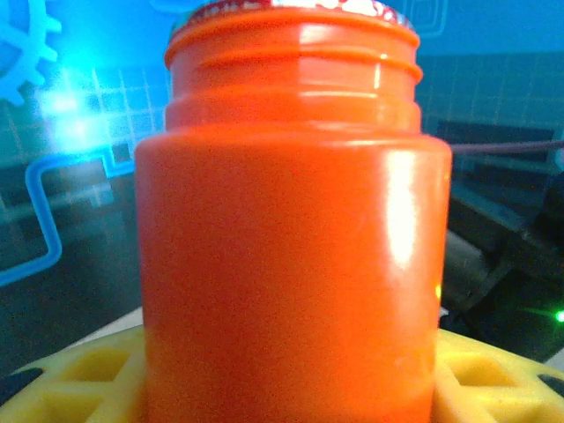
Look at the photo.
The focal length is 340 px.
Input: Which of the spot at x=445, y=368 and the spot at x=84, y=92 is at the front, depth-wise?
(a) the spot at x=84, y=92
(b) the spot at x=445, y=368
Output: b
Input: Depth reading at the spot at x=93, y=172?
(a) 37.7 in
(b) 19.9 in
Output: b
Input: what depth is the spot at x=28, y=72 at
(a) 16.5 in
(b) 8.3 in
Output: a
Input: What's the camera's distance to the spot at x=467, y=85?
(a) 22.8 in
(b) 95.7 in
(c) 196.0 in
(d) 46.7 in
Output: a
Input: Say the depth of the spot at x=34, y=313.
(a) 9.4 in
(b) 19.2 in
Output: b
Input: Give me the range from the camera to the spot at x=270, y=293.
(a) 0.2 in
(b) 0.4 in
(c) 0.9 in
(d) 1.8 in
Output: d
